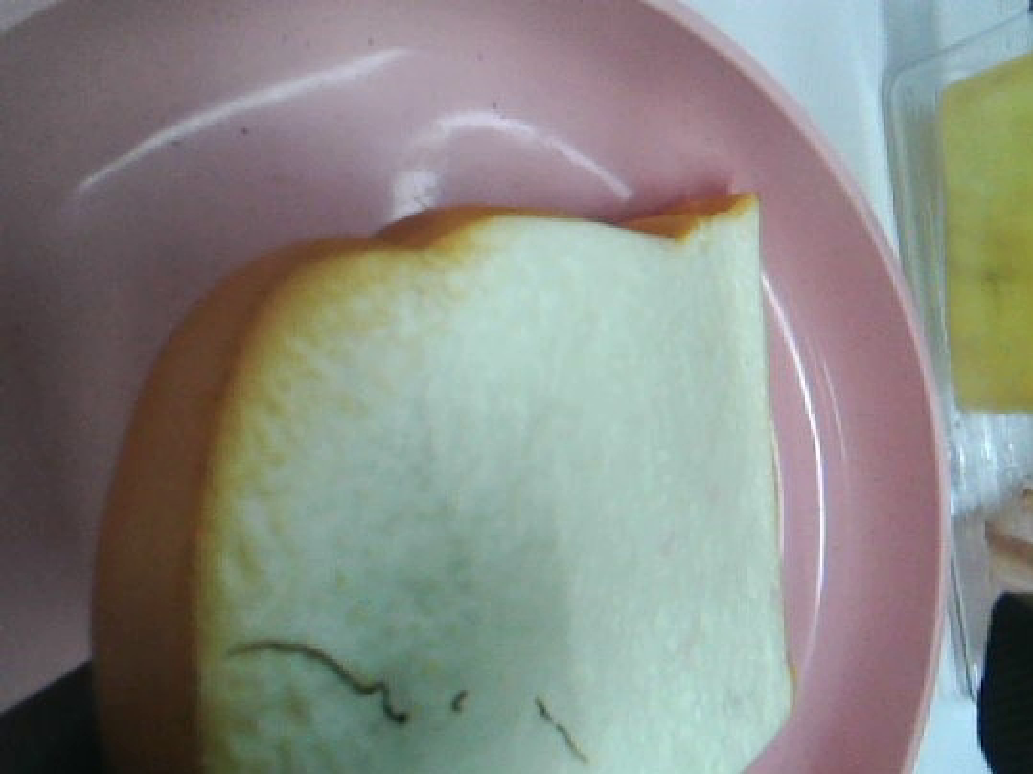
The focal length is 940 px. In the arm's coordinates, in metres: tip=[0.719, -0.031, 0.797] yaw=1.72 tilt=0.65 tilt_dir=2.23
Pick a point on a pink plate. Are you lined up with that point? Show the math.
Pink plate: at (181, 138)
Going straight down, the gripper lands at: (431, 579)
Error right in the picture ≈ -0.039 m
Error up in the picture ≈ 0.070 m
Picture right, in the arm's axes = (cos(yaw), sin(yaw)) = (cos(1.72), sin(1.72)) = (-0.149, 0.989)
Picture up, in the arm's axes = (-sin(yaw), cos(yaw)) = (-0.989, -0.149)
Move = error right · picture right + error up · picture up = -0.039 · (-0.149, 0.989) + 0.070 · (-0.989, -0.149) = (-0.063, -0.049) m
Goal = tip + move = (0.719, -0.031) + (-0.063, -0.049) = (0.656, -0.080) m
Distance to move = √((-0.063)² + (-0.049)²) = 0.080 m
Lined up (within 0.02 m)? 0.080 ≥ 0.02, so no
